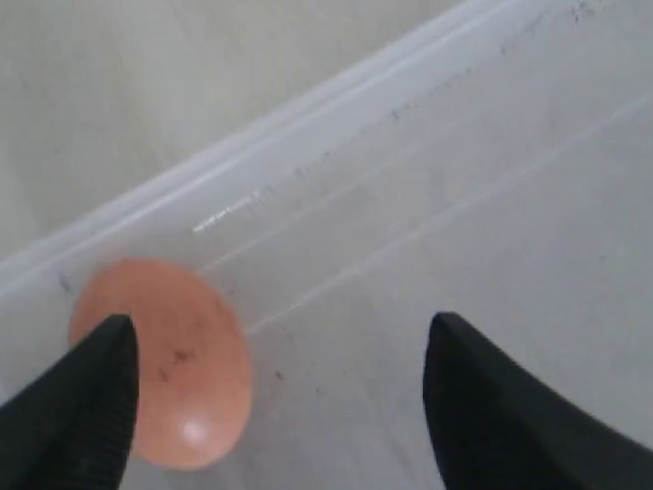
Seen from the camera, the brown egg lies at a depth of 14 centimeters.
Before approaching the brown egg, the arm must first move 2 centimeters left and 2 centimeters down.
